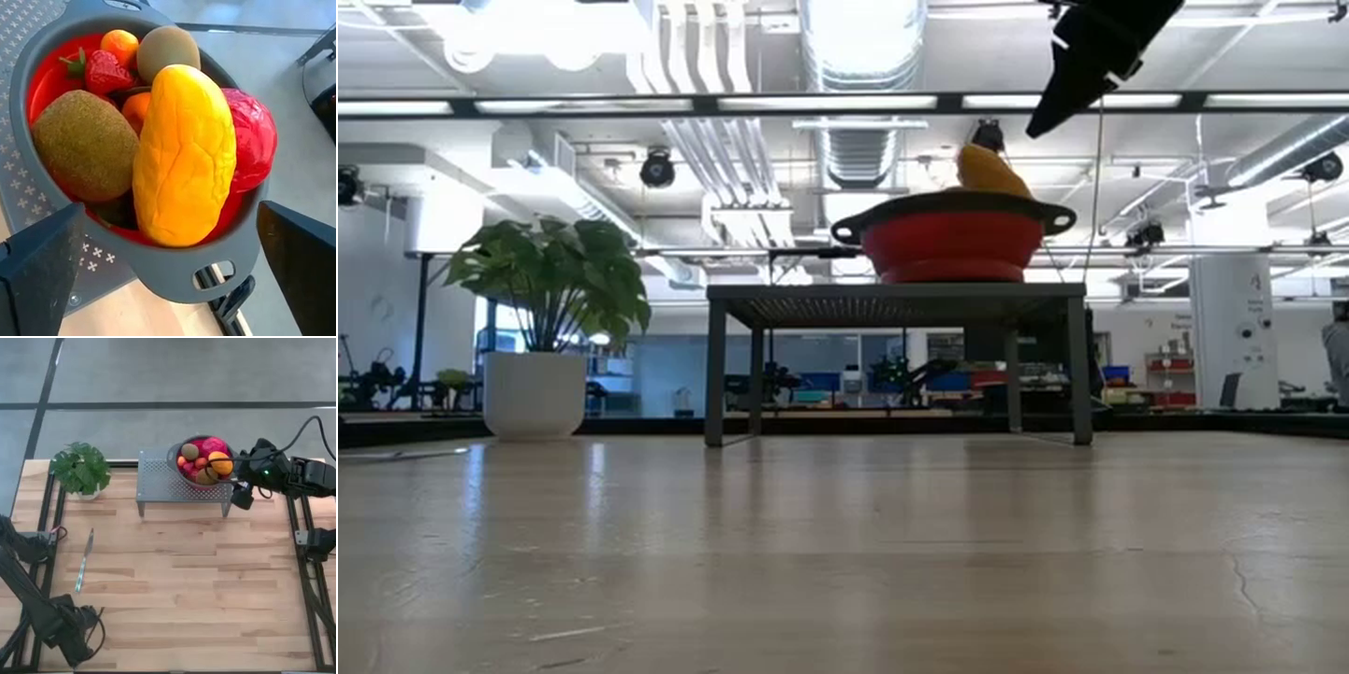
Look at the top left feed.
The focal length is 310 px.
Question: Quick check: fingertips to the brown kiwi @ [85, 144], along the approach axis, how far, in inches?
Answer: About 2.7 inches

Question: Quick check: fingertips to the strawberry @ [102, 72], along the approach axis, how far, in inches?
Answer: About 5.4 inches

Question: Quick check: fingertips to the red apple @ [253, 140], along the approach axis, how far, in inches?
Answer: About 3.7 inches

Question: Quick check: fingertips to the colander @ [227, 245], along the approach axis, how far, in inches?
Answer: About 2.8 inches

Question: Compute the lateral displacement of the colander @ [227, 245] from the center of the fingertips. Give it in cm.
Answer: 3.9 centimeters to the right

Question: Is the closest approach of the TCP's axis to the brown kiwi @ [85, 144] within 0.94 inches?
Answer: No

